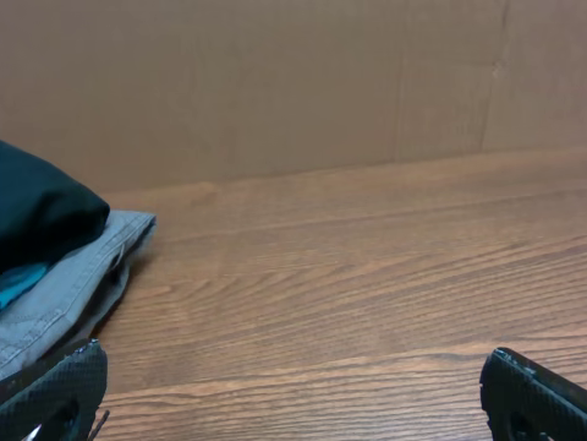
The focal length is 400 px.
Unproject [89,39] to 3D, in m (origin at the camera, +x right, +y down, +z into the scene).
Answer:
(-0.254, -0.225, 0.494)

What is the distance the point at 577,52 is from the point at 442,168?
258 mm

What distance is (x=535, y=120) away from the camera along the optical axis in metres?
0.626

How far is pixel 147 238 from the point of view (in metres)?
0.415

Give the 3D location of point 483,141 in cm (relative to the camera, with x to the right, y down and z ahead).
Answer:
(30.6, -12.7, 63.4)

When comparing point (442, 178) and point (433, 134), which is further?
point (433, 134)

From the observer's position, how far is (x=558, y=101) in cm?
61.3

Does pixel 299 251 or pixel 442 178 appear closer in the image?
pixel 299 251

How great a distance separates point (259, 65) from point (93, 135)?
25.2cm

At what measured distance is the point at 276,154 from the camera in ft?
1.987

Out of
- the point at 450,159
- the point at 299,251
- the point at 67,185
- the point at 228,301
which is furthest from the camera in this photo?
the point at 450,159

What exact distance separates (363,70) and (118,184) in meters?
0.397

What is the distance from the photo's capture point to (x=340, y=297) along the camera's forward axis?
368mm

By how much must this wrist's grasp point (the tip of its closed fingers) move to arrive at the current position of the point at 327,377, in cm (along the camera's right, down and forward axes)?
(2.5, 8.1, 19.6)

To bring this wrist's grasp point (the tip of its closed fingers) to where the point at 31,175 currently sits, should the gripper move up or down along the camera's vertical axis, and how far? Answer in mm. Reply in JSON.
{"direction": "up", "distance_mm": 69}

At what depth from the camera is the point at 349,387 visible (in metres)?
0.282

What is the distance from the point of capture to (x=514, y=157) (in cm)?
61.7

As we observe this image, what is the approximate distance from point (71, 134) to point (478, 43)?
58.3 centimetres

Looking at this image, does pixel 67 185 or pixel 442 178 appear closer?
pixel 67 185

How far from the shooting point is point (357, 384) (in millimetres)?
285

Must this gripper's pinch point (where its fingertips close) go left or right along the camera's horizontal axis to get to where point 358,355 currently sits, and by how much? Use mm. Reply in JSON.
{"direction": "right", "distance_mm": 51}

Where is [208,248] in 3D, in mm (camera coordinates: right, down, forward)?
(-97, 31, 454)

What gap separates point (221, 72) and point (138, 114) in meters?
0.130

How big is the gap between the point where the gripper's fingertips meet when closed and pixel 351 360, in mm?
225

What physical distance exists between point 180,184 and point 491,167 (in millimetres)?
471

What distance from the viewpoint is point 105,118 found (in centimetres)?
54.7

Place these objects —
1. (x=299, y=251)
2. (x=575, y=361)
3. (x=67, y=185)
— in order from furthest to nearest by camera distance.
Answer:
(x=299, y=251) > (x=67, y=185) > (x=575, y=361)
